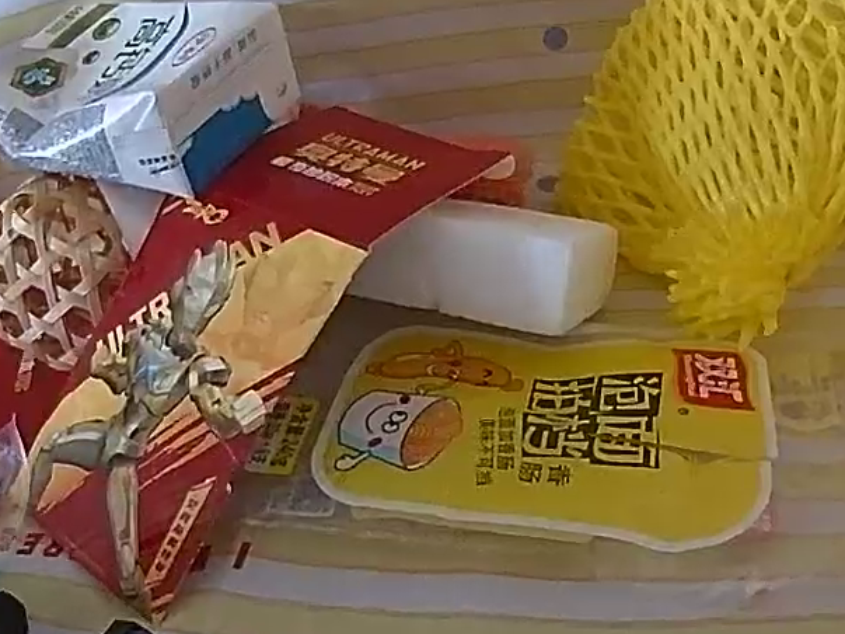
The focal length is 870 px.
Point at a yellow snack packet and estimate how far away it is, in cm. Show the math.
Location: (555, 441)
Edges: (319, 417), (772, 455)
Size in pixels = sqrt((772 - 319)^2 + (455 - 417)^2) = 455 px
Actual size: about 12.7 cm
Distance = focal length * actual size / size in pixels = 870 * 12.7 / 455 = 24.3 cm
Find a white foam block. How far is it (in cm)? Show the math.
Location: (485, 265)
Edges: (474, 320), (496, 206)
Size in pixels = sqrt((496 - 474)^2 + (320 - 206)^2) = 116 px
Actual size: about 3.7 cm
Distance = focal length * actual size / size in pixels = 870 * 3.7 / 116 = 27.8 cm
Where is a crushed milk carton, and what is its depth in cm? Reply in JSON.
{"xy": [135, 90], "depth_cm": 23.5}
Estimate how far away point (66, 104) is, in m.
0.261
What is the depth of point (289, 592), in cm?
21.9
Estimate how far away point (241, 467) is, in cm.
23.6
